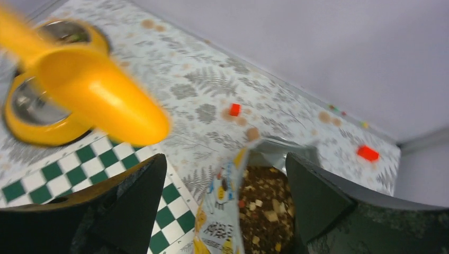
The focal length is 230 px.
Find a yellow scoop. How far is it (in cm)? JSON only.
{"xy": [83, 81], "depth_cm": 18.6}
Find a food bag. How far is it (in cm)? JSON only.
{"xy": [225, 208], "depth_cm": 35.5}
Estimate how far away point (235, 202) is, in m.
0.275
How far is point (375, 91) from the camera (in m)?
0.603
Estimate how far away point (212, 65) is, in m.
0.688
